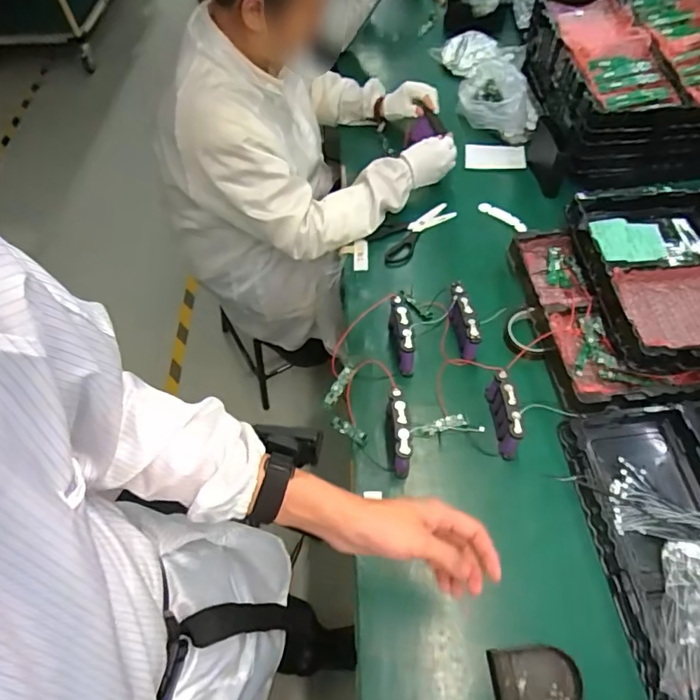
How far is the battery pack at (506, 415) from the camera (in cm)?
78.1
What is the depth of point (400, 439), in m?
0.76
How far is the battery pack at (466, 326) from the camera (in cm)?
86.4
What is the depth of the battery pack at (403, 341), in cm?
85.3
